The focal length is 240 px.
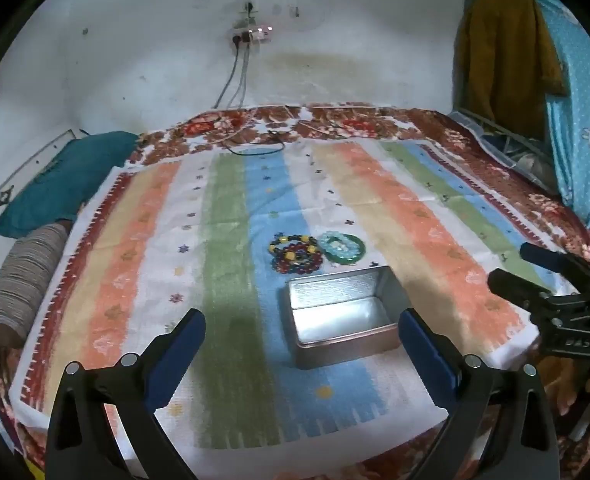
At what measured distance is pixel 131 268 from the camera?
372 millimetres

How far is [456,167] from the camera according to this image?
2.468 feet

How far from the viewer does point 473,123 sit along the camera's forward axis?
91.6cm

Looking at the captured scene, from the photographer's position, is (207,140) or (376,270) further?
(207,140)

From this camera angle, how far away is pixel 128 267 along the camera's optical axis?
373mm

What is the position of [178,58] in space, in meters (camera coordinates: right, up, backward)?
(-0.508, 0.783, -0.708)

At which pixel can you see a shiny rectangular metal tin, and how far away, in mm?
[338, 317], 310 mm

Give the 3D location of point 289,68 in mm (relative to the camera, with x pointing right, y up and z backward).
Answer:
(-30, 759, -852)

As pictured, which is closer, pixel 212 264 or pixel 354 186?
pixel 212 264

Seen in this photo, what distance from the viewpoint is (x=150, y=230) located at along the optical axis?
456 millimetres

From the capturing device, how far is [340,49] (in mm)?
814

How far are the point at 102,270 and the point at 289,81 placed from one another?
1005 millimetres

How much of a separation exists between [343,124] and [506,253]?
2.580 ft

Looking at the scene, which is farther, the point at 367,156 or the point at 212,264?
the point at 367,156

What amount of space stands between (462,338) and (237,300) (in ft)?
1.11

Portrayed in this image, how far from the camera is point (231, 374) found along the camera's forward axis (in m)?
0.25

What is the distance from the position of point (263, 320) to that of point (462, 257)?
0.40 meters

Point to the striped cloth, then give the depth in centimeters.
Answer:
(228, 207), 51.4 centimeters

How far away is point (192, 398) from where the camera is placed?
217 mm

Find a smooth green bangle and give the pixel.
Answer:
[343,248]
